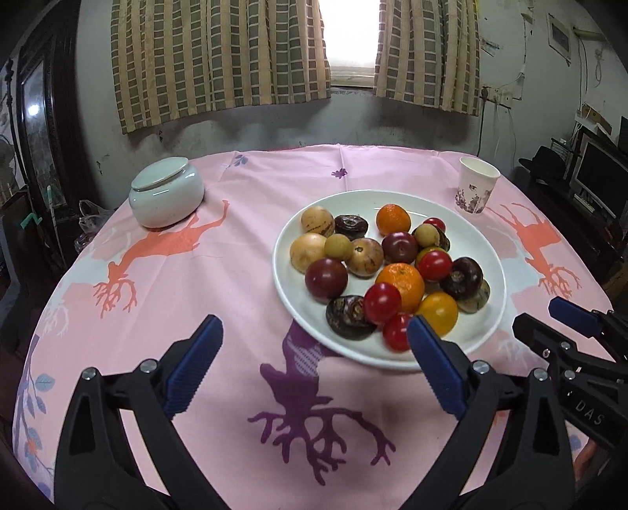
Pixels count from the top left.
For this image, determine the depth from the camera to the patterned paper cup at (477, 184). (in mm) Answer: Relative to the camera, the patterned paper cup at (477, 184) sits at a depth of 290 mm.
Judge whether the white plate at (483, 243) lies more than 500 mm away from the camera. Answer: nope
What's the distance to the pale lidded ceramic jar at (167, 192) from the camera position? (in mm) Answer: Along the camera's viewing axis, the pale lidded ceramic jar at (167, 192) is 309 mm out.
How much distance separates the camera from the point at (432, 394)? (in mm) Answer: In this image, the depth of the point at (432, 394) is roughly 153 mm.
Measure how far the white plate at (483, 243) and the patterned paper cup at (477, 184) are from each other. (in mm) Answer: The white plate at (483, 243) and the patterned paper cup at (477, 184) sit about 105 mm from each other.
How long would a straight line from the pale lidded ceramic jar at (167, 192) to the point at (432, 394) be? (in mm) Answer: In the real scene, the pale lidded ceramic jar at (167, 192) and the point at (432, 394) are separated by 408 mm, point to point.
